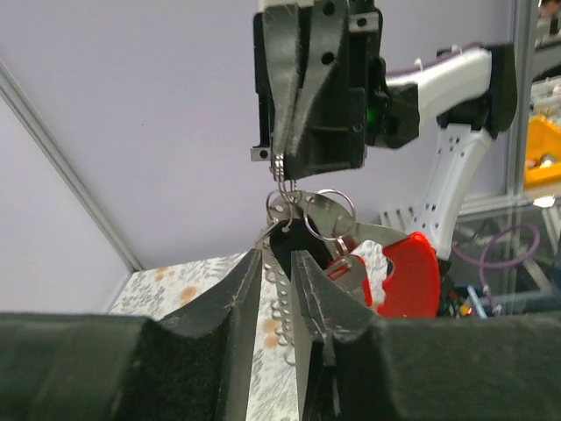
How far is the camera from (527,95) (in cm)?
64.3

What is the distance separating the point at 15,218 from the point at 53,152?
7.53 inches

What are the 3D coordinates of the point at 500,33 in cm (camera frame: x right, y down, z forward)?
(39.4, -32.7, 60.8)

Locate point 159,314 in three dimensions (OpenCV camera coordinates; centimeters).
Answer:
(-29.3, 23.6, 80.5)

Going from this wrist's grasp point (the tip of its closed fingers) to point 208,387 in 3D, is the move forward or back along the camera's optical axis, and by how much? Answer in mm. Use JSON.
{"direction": "back", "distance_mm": 92}

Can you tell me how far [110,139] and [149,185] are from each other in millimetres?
143

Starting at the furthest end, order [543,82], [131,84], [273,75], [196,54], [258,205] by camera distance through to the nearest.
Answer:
[543,82] > [258,205] > [131,84] > [196,54] > [273,75]

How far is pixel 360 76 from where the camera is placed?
22.0 centimetres

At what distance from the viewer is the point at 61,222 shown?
2.719 ft

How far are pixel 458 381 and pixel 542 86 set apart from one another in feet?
4.841

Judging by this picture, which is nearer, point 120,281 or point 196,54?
point 196,54

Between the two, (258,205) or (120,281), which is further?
(120,281)

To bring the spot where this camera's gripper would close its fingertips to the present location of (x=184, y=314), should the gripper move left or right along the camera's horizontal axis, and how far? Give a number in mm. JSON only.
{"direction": "left", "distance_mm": 18}

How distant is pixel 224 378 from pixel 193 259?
0.976 m

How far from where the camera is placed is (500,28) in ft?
1.979

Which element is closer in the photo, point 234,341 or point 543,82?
point 234,341

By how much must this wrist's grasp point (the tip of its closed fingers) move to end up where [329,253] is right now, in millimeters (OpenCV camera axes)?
(26, -1, 13)

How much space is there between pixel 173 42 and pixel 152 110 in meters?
0.158

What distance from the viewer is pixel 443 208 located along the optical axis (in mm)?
491

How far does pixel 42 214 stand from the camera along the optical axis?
0.784m

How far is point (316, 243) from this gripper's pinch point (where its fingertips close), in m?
0.025

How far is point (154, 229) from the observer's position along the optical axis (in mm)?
955

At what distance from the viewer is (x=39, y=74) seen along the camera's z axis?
736mm

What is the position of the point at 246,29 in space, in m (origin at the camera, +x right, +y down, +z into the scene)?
(-0.069, -0.357, 0.651)

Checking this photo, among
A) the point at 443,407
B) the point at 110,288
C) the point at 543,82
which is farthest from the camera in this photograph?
the point at 543,82

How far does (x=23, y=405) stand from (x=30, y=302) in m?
0.877

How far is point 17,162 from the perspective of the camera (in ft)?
2.459
